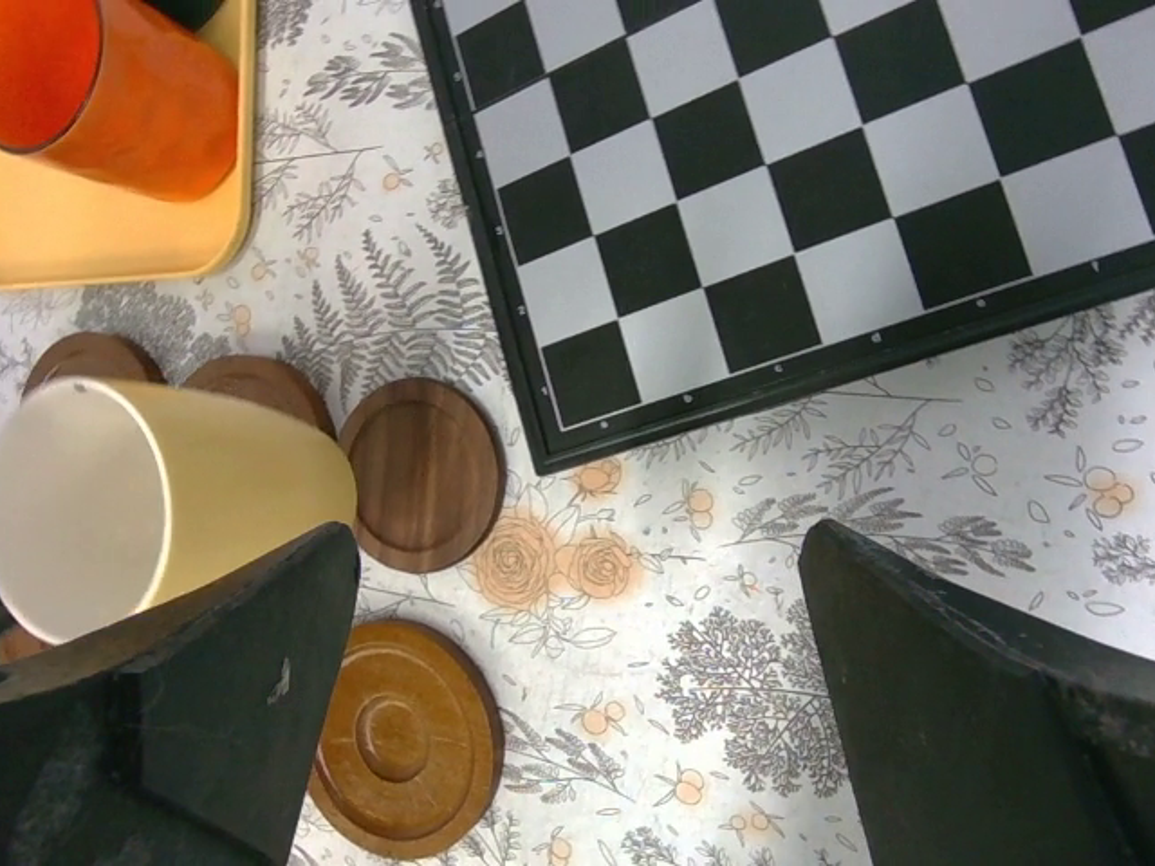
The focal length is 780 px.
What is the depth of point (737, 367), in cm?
29.4
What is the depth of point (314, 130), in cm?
38.7
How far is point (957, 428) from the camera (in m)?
0.286
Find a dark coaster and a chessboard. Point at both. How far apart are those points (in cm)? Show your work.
Dark coaster: pixel (423, 473), depth ~ 35.7 cm
Chessboard: pixel (892, 181), depth ~ 27.5 cm
Gap in the image plane ~ 21.1 cm
Depth gap = 35.7 - 27.5 = 8.2 cm
Distance = sqrt(gap in the image plane**2 + depth gap**2) = sqrt(21.1**2 + 8.2**2) = 22.6 cm
